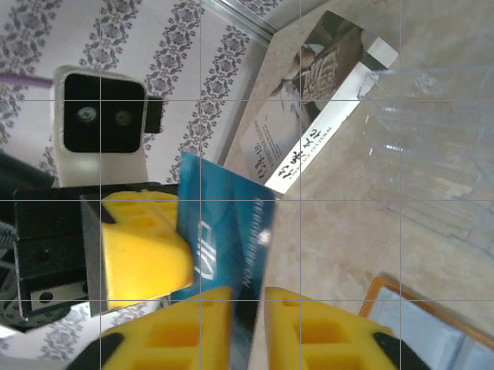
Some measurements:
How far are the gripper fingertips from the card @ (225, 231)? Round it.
2 cm

